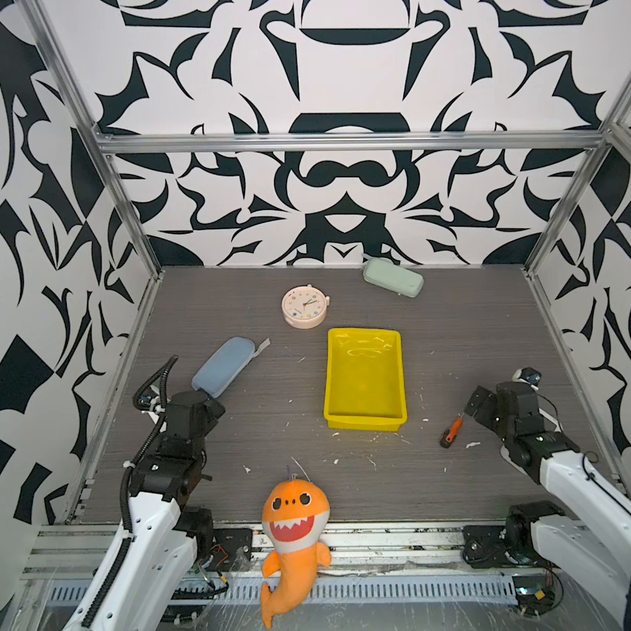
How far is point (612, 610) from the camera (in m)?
0.482
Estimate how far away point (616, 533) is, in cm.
47.3
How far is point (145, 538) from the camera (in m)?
0.498
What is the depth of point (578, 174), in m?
1.021
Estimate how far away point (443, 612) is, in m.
0.692
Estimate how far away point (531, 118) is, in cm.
93.4
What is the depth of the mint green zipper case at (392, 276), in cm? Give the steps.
Real size ~ 19.6 cm
Endpoints: (363, 263), (422, 289)
Size in the image = sqrt((422 - 363)**2 + (289 - 263)**2) = 64 px
Focal length ~ 400 px
Depth = focal length * real size / size in the image = 400 * 19.6 / 64 = 122.5 cm
